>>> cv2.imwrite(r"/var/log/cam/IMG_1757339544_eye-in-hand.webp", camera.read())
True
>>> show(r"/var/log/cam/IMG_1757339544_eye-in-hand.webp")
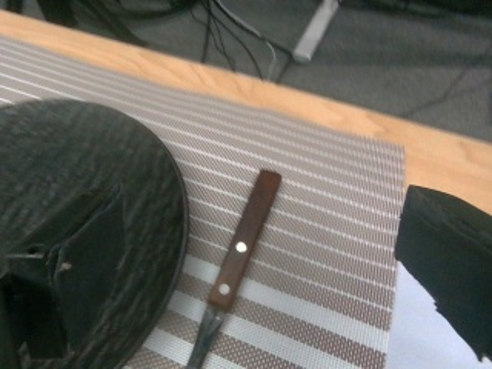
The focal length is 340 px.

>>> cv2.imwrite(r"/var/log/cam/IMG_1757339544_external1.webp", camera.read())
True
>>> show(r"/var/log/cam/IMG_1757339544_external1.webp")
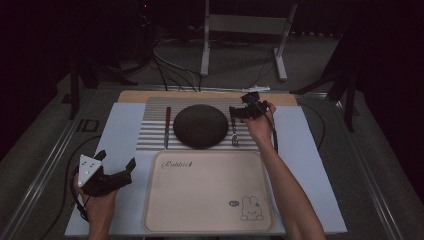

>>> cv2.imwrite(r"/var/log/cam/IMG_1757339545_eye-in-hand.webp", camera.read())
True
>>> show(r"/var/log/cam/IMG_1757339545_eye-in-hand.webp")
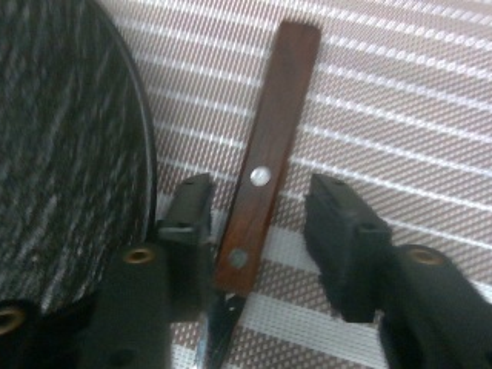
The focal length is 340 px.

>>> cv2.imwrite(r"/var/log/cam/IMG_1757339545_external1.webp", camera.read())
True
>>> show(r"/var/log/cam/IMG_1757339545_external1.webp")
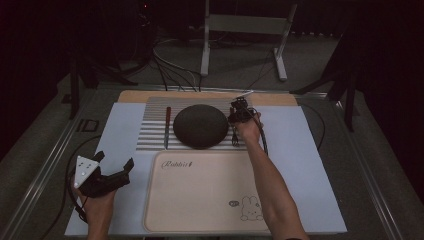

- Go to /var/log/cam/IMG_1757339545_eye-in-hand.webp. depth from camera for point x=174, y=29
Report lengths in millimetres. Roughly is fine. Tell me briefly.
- I'd estimate 132 millimeters.
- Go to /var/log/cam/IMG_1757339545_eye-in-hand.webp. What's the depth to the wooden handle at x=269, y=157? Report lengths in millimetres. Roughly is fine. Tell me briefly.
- Around 111 millimeters.
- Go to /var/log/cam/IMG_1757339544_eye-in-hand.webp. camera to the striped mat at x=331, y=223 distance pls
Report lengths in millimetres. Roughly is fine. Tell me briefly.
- Estimated at 224 millimeters.
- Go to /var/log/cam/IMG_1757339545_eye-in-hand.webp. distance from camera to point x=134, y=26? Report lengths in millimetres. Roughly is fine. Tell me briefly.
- Approximately 133 millimeters.
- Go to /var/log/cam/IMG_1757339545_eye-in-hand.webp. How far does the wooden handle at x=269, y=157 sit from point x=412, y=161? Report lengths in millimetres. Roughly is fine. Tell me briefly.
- 51 millimeters or so.
